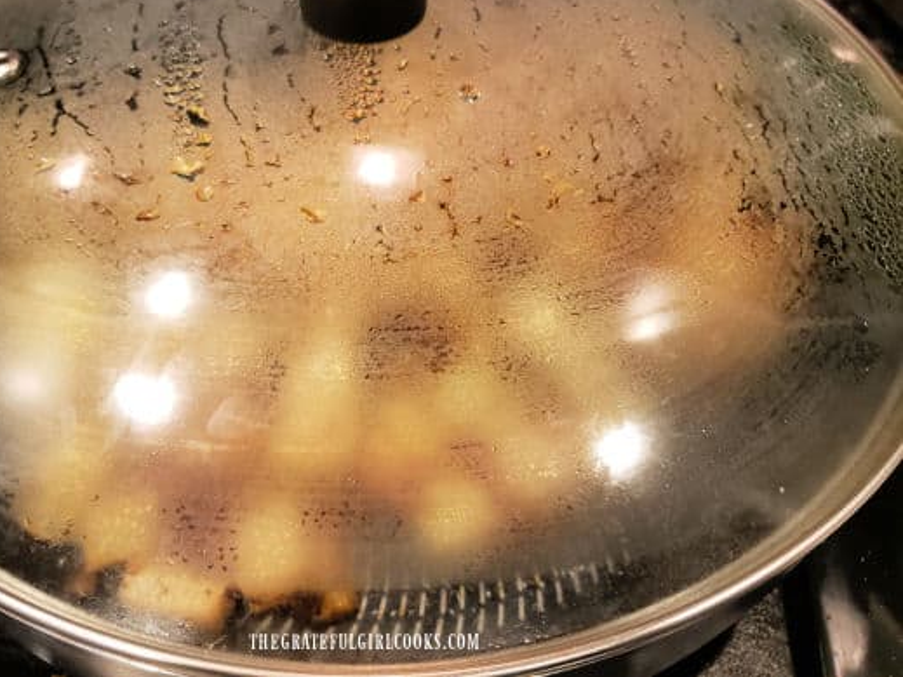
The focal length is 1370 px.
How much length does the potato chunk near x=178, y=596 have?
I'd say 2.9 centimetres.
